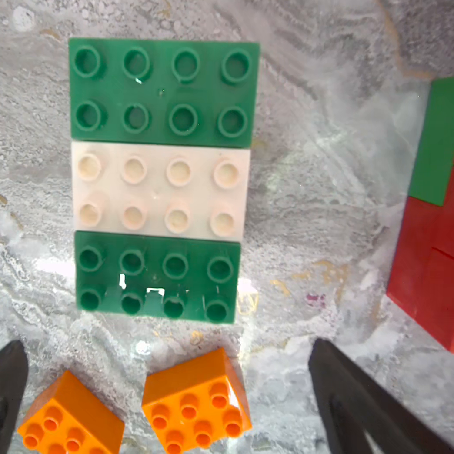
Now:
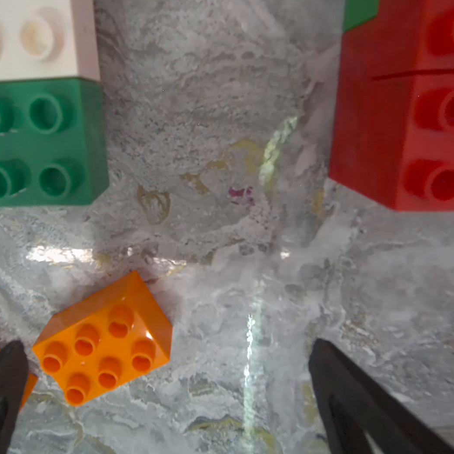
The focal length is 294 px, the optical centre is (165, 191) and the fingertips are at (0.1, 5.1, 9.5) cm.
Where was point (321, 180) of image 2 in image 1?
[379, 296]
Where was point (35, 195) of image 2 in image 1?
[200, 318]
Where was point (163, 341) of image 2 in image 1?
[246, 410]
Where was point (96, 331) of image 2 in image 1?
[198, 399]
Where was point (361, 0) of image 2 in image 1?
[427, 186]
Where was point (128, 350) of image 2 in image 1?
[220, 416]
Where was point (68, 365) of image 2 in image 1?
[170, 423]
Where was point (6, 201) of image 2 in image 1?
[176, 318]
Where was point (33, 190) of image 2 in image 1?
[201, 315]
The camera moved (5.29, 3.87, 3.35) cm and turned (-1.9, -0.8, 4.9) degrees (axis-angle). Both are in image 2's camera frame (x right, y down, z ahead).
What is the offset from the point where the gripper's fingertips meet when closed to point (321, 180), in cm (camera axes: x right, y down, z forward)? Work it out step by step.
Match in image 1: (379, 296)
Lens distortion: small, but non-square pixels can throw off triangulation
Estimated depth: about 11.3 cm
Right of the camera = (x - centre x) * depth / focal length = (321 - 165) * 11.3 / 294 = 6.0 cm
Down from the camera = (y - centre y) * depth / focal length = (180 - 191) * 11.3 / 294 = -0.4 cm
Offset = (right, down, depth) - fingertips = (6.0, -0.4, 11.3) - (0.1, 5.1, 9.5) = (5.9, -5.5, 1.8) cm
Between the fingers? no
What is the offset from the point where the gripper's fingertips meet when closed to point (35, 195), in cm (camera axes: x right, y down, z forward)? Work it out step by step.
Match in image 1: (200, 318)
Lens distortion: small
Corrected for the turn = (200, 318) rotated by (1.9, 0.8, -4.9) degrees = (214, 303)
Disparity in x = 214 - 35 = 179 px
Pixels from centre = 214 - 165 = 49 px
Depth = (focal length * move right - pixels from centre * move ahead) / disparity = (294 * 5.29 - 49 * 3.35) / 179 = (1555.26 - 164.15) / 179 = 1391.11 / 179 = 7.8 cm
Right of the camera = (x - centre x) * depth / focal length = (35 - 165) * 7.8 / 294 = -3.4 cm
Down from the camera = (y - centre y) * depth / focal length = (195 - 191) * 7.8 / 294 = 0.1 cm
Offset = (right, down, depth) - fingertips = (-3.4, 0.1, 7.8) - (0.1, 5.1, 9.5) = (-3.5, -5.0, -1.7) cm
Between the fingers? no
